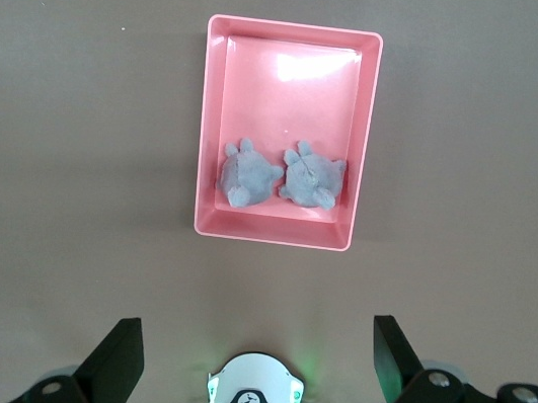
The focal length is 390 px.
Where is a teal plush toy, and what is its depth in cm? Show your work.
Location: (314, 176)
Opposite edges: (286, 170), (341, 179)
Apparent size = √((341 − 286)² + (179 − 170)²) = 56 px
Actual size ≈ 9.2 cm
Distance from the camera = focal length × actual size ÷ apparent size = 390 × 9.2 ÷ 56 = 64.1 cm
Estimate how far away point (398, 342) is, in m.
0.12
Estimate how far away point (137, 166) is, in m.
0.69
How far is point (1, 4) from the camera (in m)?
0.63
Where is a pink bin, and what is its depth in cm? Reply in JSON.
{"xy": [287, 83], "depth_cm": 64.5}
